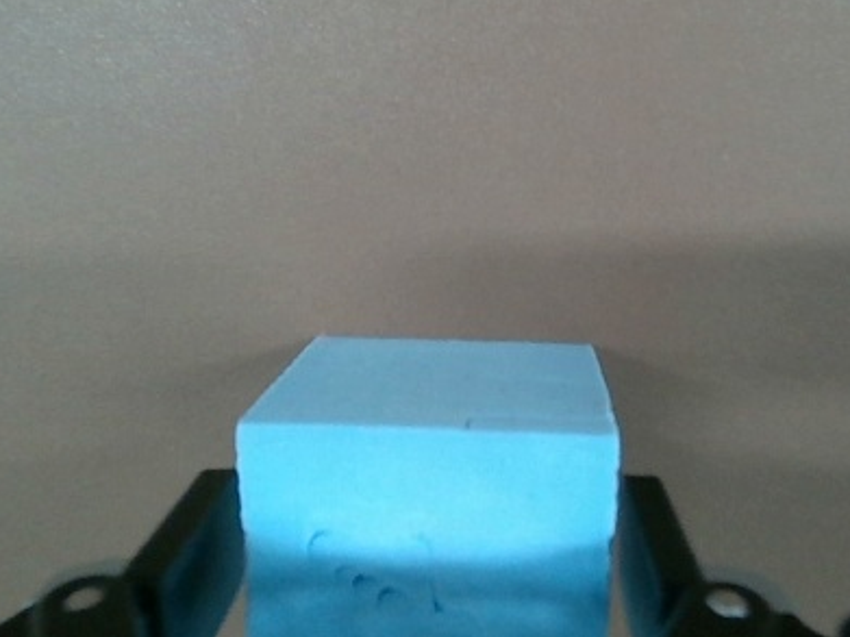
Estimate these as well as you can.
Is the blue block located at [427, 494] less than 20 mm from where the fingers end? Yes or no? no
